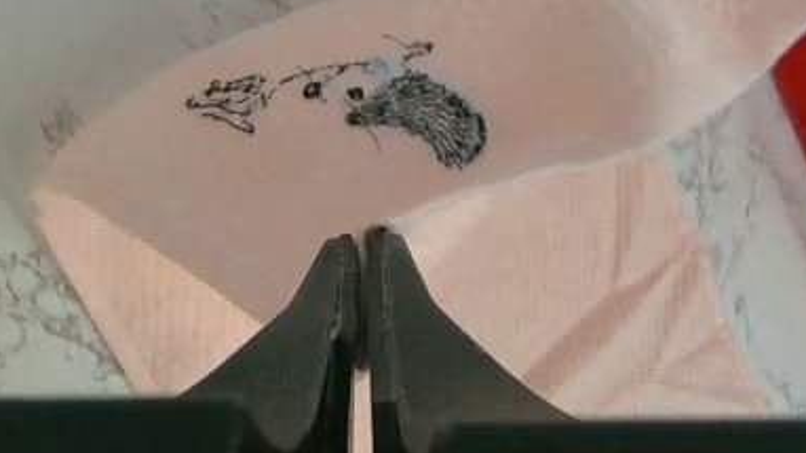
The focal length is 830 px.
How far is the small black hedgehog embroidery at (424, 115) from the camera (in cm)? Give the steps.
True size ≈ 3.0 cm
Edges: (374, 93), (486, 143)
Apparent size = sqrt((486 - 374)^2 + (143 - 93)^2) = 123 px
Distance = focal length * true size / apparent size = 830 * 3.0 / 123 = 20.2 cm
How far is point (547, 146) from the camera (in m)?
0.19
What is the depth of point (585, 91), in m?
0.19
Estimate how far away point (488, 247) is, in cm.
33.5
